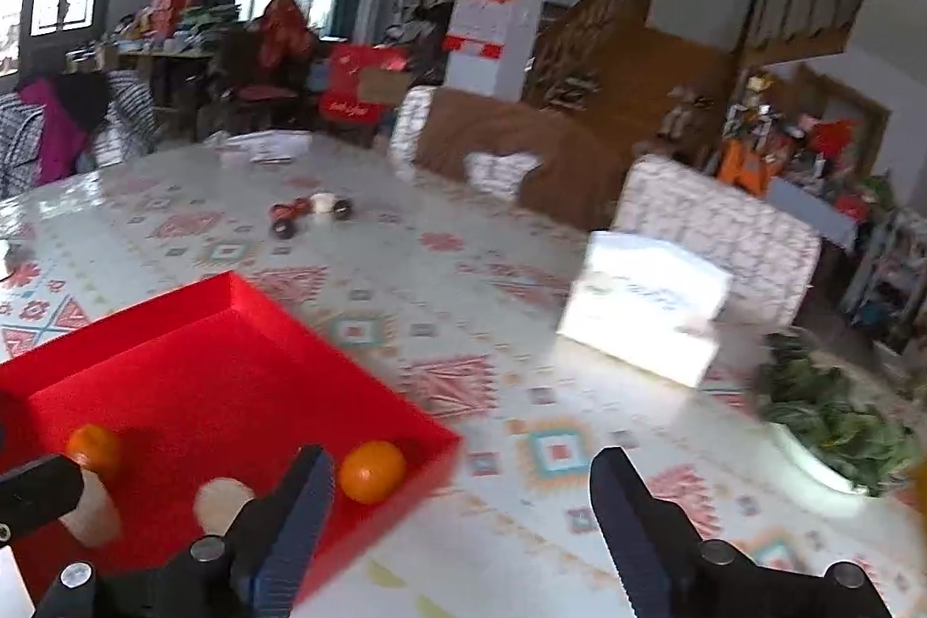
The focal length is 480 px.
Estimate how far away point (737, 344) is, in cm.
50.6
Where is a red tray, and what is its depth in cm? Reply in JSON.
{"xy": [206, 379], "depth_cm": 29.5}
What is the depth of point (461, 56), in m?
2.387
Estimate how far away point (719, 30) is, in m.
3.526
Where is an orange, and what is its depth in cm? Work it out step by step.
Location: (369, 474)
Edges: (351, 451), (392, 492)
Size in the image = √((392 - 351)² + (492 - 451)²) = 58 px
True size ≈ 3.0 cm
Distance = focal length · true size / size in the image = 480 · 3.0 / 58 = 24.8 cm
